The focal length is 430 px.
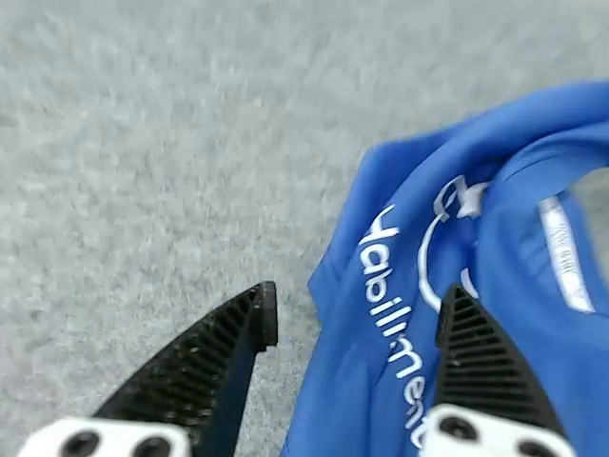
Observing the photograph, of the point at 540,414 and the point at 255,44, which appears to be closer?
the point at 540,414

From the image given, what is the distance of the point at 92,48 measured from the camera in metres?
0.275

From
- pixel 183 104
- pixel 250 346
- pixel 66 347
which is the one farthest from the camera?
pixel 183 104

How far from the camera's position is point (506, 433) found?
0.072m

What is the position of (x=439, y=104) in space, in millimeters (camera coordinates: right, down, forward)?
(95, -77, 283)

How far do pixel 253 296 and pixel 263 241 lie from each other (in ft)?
0.371

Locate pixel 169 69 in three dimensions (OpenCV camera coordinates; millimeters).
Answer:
(-78, -97, 274)

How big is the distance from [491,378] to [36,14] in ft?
1.077

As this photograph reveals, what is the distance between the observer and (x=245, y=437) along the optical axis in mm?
195

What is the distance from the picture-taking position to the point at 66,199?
232 mm

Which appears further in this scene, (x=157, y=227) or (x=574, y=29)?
(x=574, y=29)

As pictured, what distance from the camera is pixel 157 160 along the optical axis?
0.248 metres

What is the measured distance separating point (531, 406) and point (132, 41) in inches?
11.41

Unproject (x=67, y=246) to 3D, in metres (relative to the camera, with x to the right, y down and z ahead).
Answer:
(-0.115, 0.012, 0.222)

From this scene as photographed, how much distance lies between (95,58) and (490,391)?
282 millimetres

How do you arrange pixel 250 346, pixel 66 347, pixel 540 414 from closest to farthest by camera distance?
pixel 540 414
pixel 250 346
pixel 66 347

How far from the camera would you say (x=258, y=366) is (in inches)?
8.10

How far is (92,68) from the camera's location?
0.269 m

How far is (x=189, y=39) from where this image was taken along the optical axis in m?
0.285

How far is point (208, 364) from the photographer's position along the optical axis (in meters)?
0.094

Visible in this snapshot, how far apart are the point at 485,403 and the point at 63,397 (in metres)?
0.183

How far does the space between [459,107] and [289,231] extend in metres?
0.143

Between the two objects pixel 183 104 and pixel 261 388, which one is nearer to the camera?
pixel 261 388
